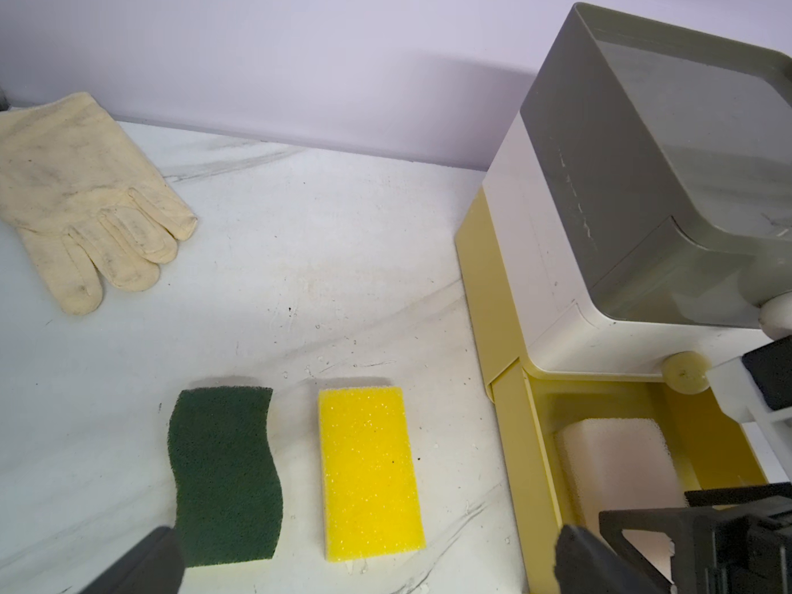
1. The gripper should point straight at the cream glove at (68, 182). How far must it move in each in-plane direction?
Left 28.9 centimeters; up 3.9 centimeters.
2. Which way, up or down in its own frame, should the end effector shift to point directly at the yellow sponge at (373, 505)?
Down.
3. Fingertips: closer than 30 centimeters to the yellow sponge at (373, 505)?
Yes.
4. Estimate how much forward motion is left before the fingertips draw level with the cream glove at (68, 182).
32.3 centimeters.
